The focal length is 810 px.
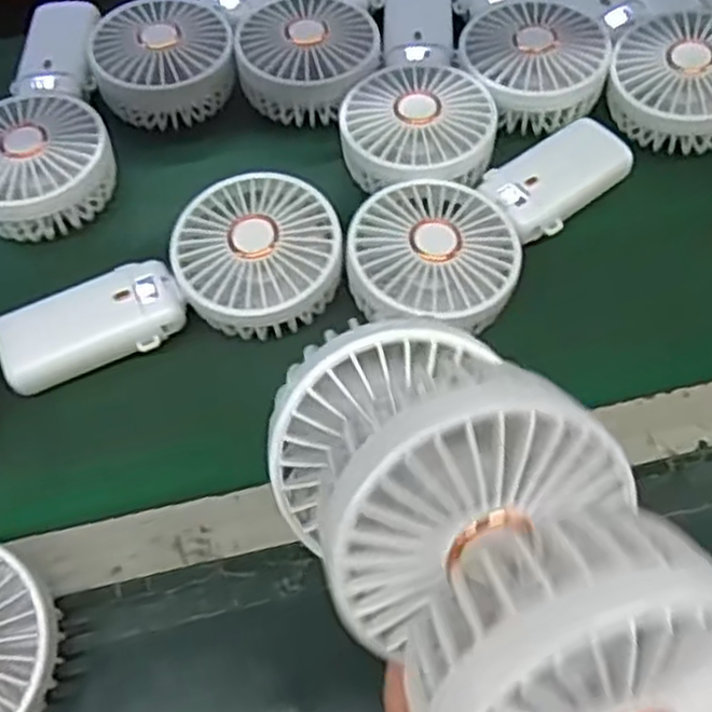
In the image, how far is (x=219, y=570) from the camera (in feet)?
1.229

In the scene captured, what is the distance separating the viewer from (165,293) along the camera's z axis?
418mm

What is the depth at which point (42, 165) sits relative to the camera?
43.6cm

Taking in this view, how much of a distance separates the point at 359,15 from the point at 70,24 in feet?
0.608

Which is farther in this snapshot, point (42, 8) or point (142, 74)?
point (42, 8)

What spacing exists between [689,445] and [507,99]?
21.2cm

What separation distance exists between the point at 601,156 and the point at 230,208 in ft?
0.700

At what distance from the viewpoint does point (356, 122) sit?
456 millimetres

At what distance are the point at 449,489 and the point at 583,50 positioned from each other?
1.101 feet

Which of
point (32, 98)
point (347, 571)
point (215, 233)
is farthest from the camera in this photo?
point (32, 98)

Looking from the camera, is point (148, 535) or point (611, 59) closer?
point (148, 535)

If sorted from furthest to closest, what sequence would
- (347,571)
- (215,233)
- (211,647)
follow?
(215,233), (211,647), (347,571)

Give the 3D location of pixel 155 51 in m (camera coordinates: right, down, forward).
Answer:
(-0.120, -0.183, 0.476)

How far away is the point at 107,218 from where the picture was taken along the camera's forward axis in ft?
1.568

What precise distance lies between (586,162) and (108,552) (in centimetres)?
32.7

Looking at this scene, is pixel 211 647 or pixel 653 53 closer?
pixel 211 647

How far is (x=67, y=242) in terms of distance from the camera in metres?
0.470

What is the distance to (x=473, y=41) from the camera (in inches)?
19.02

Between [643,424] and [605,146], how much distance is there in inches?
6.48

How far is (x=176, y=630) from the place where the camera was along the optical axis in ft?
1.186

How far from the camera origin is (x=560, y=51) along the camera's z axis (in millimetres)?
472

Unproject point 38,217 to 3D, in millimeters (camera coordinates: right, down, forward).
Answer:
(-173, -75, 433)

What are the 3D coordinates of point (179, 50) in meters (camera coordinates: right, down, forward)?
(-0.106, -0.184, 0.478)
